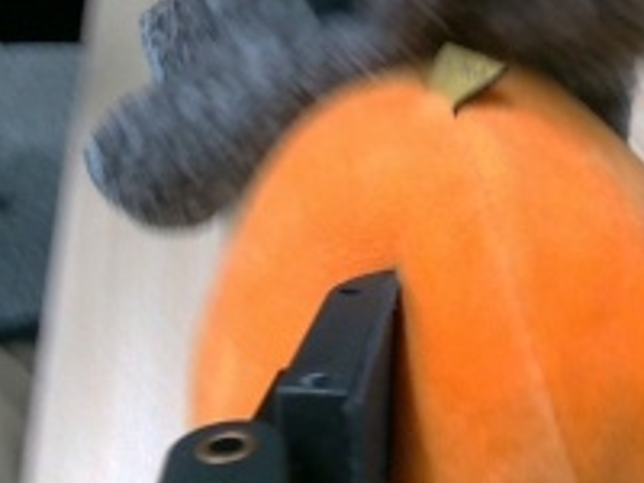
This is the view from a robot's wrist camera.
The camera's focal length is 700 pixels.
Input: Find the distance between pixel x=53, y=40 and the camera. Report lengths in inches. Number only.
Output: 54.7
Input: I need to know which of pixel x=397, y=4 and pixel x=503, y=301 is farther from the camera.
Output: pixel x=397, y=4
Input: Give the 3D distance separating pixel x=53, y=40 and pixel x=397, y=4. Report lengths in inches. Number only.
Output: 54.5
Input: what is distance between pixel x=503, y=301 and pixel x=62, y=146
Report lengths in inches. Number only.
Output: 57.7
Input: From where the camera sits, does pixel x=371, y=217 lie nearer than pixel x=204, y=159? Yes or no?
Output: yes
